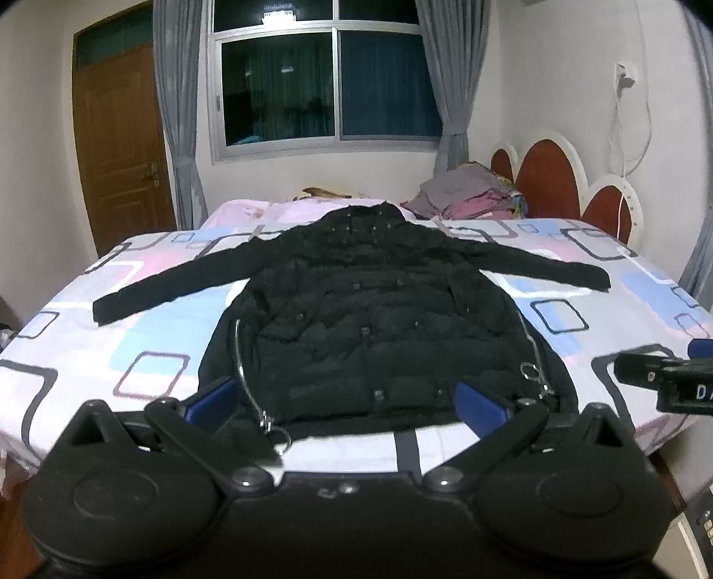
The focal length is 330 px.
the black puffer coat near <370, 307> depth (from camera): 52.8 centimetres
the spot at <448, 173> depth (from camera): 203.1 centimetres
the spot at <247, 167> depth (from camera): 210.3 centimetres
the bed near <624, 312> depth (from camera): 54.5 centimetres
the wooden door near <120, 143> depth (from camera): 179.3 centimetres
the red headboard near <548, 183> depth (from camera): 153.6 centimetres
